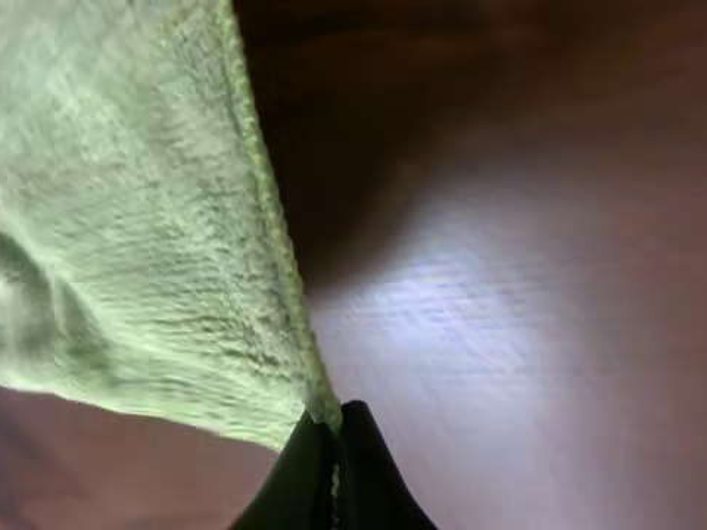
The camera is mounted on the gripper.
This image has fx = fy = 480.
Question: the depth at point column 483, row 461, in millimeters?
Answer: 166

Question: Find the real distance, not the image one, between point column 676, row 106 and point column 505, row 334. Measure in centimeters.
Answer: 7

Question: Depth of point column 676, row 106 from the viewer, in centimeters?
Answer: 10

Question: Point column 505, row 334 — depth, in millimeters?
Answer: 140

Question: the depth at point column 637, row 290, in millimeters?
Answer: 123

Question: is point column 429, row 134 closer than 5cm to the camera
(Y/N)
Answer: N

